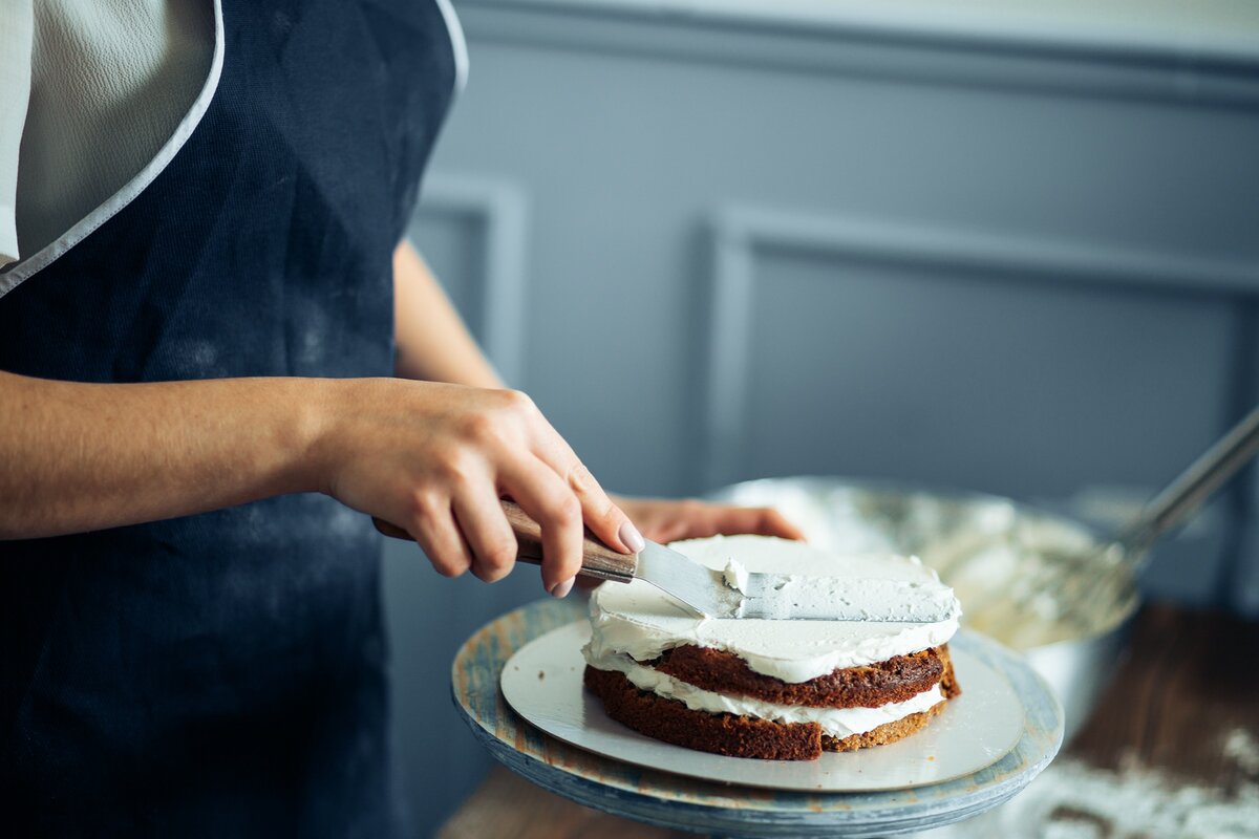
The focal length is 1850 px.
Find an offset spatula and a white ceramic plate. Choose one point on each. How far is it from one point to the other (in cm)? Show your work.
Offset spatula: at (726, 597), depth ≈ 83.5 cm
White ceramic plate: at (832, 771), depth ≈ 77.8 cm
Offset across the image ≈ 8.0 cm
Depth offset = 83.5 - 77.8 = 5.7 cm
Straight-line distance = sqrt(offset across the image^2 + depth offset^2) = sqrt(8.0^2 + 5.7^2) = 9.8 cm
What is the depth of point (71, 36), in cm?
81.7
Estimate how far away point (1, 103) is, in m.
0.76
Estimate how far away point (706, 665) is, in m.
0.81
